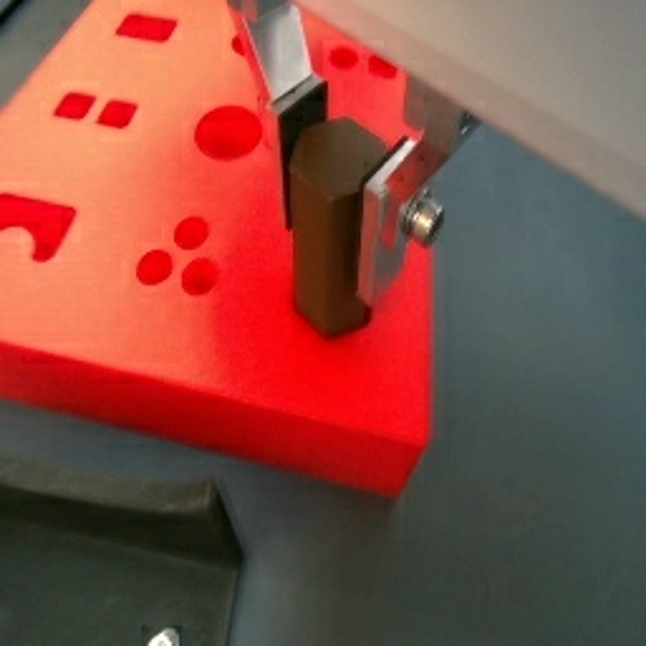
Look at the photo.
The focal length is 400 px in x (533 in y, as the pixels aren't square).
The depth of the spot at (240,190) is 19 centimeters.
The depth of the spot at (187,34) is 25 centimeters.
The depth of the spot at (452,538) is 18 centimeters.
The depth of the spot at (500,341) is 22 centimeters.
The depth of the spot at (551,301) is 24 centimeters.
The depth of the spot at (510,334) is 23 centimeters.
